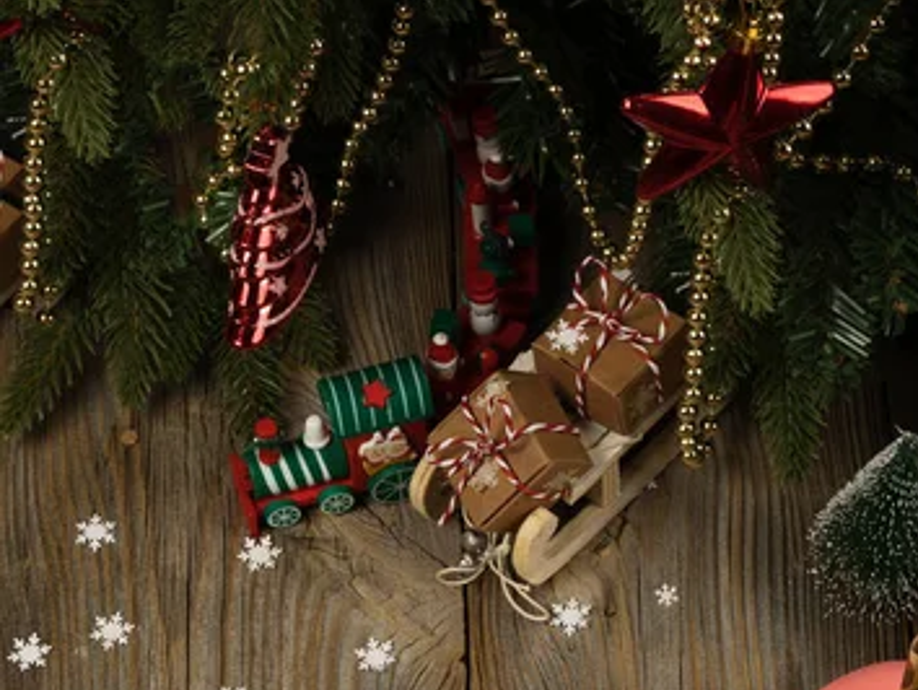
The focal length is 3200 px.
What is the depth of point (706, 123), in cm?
116.7
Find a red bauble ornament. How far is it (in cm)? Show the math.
Pixel: (270, 242)
Opposite edges: (255, 348), (283, 130)
Apparent span = sqrt((283 - 255)^2 + (348 - 130)^2) = 220 px
Actual span ≈ 9.2 cm
Depth = focal length * actual span / apparent span = 3200 * 9.2 / 220 = 133.8 cm
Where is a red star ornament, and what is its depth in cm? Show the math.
Pixel: (722, 123)
Opposite edges: (641, 175), (831, 81)
Apparent span = sqrt((831 - 641)^2 + (175 - 81)^2) = 212 px
Actual span ≈ 7.7 cm
Depth = focal length * actual span / apparent span = 3200 * 7.7 / 212 = 116.2 cm
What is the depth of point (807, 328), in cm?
126.9
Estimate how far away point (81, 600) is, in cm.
137.9
